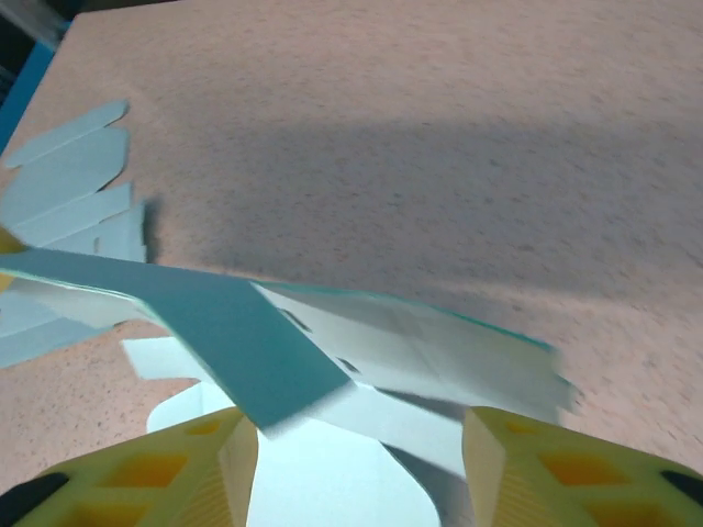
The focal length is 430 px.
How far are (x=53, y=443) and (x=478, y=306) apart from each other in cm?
40.6

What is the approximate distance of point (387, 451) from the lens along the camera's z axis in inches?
11.36

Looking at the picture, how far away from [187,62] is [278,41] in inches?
5.07

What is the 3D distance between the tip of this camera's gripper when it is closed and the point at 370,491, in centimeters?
22.4

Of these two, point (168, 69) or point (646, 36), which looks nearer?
point (646, 36)

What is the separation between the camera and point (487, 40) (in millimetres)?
372

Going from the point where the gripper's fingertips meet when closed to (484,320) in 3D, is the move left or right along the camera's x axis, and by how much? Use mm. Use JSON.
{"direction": "right", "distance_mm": 90}

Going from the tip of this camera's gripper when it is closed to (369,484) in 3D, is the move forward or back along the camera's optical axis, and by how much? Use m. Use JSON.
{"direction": "forward", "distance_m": 0.194}

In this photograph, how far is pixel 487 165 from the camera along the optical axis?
1.095 feet

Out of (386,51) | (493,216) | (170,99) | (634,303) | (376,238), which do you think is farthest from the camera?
(170,99)

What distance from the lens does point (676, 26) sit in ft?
1.03

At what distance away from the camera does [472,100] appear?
0.36 m

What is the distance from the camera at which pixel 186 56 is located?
523 millimetres

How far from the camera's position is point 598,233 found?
0.948 ft

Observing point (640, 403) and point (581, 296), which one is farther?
point (581, 296)

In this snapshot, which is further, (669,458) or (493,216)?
(493,216)

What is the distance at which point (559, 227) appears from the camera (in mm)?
299

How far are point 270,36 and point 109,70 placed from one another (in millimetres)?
258

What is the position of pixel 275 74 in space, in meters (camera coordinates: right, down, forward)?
(-0.083, -0.206, 0.455)

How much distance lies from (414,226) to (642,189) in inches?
6.18

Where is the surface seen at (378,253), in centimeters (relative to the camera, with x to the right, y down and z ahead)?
(2.0, -1.2, 34.3)

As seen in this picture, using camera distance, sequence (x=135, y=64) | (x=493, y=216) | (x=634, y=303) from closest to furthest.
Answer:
(x=634, y=303) → (x=493, y=216) → (x=135, y=64)

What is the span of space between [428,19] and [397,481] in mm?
397

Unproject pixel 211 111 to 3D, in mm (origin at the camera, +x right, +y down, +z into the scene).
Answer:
(-156, -173, 472)

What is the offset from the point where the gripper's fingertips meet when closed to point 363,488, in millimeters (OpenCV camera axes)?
(5, 114, 195)

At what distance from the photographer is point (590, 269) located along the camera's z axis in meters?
0.28

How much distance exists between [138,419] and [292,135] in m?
0.29
